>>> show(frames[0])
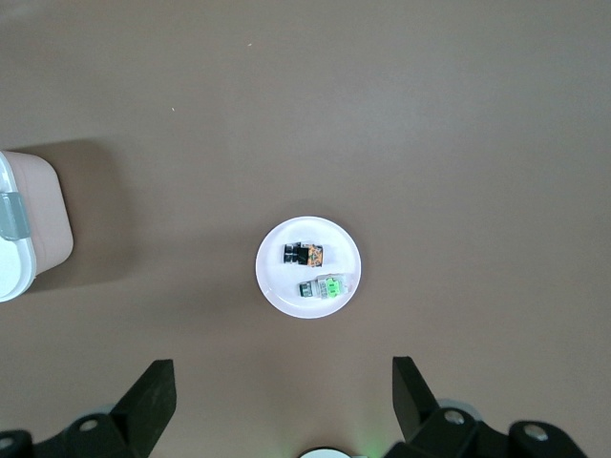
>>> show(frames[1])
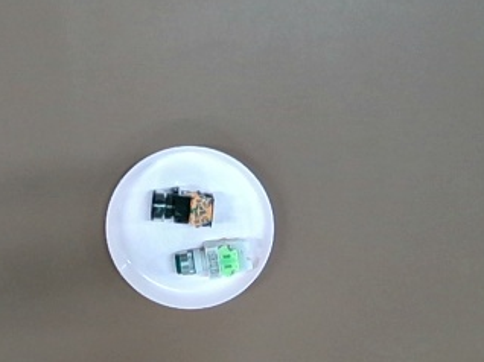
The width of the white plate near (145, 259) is 0.187 meters.
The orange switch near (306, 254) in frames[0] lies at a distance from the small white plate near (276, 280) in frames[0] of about 0.074 meters.
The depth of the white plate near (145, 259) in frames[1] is 0.664 meters.
